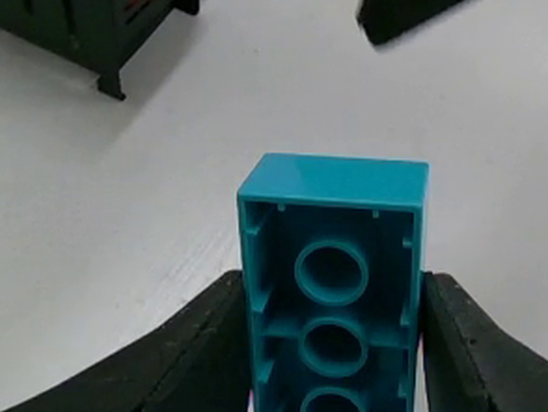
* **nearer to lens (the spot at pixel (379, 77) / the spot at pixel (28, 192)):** The spot at pixel (28, 192).
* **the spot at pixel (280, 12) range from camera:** 589 millimeters.
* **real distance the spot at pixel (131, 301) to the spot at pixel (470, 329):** 364 millimeters.
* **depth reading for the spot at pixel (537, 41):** 603 millimeters.
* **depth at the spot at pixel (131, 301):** 449 millimeters.
